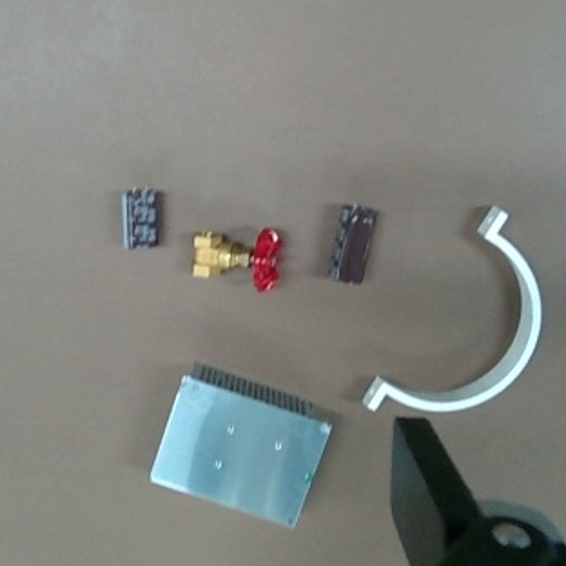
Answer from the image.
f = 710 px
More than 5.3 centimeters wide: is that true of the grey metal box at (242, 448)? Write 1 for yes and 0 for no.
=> 1
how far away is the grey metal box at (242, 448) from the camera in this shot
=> 58.4 centimeters
